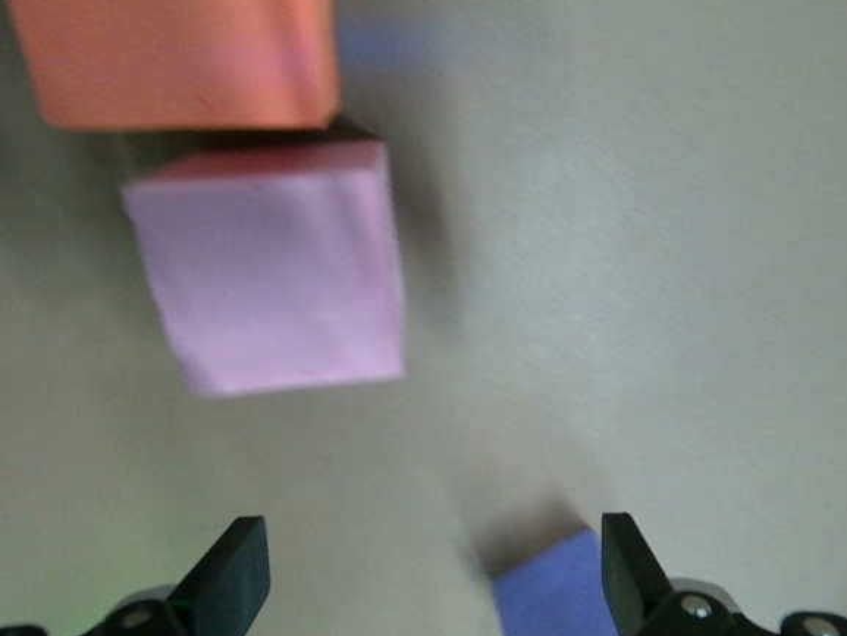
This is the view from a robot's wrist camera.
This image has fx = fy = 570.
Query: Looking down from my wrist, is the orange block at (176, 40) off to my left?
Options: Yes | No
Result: Yes
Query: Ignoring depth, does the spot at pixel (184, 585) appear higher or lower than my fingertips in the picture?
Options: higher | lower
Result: lower
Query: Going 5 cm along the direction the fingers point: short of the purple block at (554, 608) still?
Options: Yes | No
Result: Yes
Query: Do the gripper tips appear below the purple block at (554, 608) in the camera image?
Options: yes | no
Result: no
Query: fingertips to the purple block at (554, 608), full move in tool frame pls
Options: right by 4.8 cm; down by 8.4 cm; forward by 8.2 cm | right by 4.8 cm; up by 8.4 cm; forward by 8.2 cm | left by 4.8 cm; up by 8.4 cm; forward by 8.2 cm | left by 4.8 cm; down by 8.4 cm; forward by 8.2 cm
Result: right by 4.8 cm; down by 8.4 cm; forward by 8.2 cm
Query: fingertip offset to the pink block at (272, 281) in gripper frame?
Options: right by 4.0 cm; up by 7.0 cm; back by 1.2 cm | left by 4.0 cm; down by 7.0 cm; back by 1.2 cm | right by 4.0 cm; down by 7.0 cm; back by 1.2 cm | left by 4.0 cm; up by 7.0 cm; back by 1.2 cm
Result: left by 4.0 cm; up by 7.0 cm; back by 1.2 cm
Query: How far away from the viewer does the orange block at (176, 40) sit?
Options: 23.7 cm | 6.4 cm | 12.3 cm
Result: 12.3 cm
